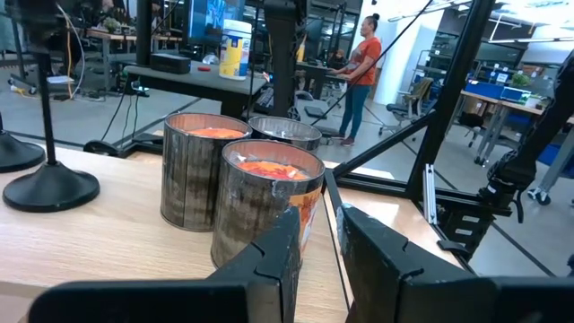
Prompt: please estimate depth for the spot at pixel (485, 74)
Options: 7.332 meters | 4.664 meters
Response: 4.664 meters

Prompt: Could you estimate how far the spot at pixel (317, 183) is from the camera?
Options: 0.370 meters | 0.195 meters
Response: 0.195 meters

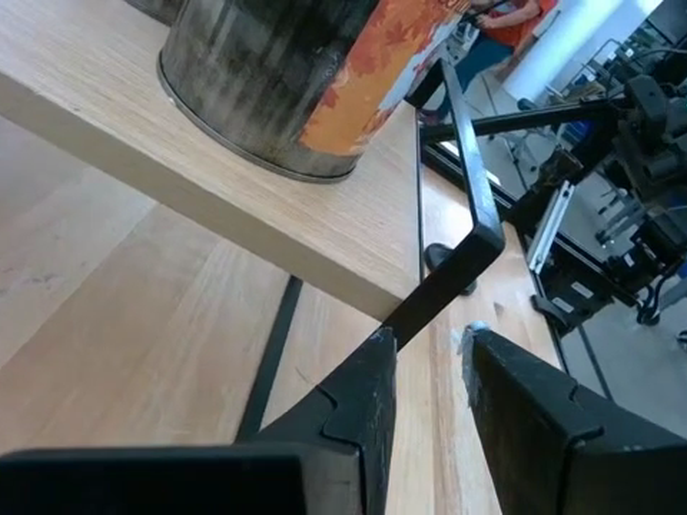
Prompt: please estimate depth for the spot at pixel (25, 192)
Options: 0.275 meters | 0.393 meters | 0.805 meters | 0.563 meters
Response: 0.275 meters

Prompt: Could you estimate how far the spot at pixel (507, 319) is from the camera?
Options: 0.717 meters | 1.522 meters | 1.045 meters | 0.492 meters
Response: 0.492 meters

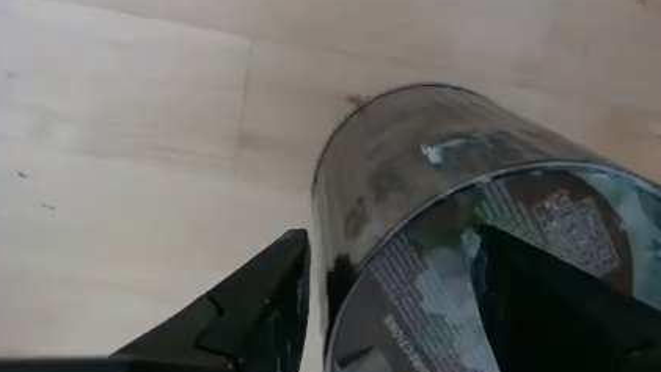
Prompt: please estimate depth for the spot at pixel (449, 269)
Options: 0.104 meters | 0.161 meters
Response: 0.104 meters

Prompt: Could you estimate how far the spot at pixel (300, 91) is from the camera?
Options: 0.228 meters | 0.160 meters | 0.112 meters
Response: 0.160 meters

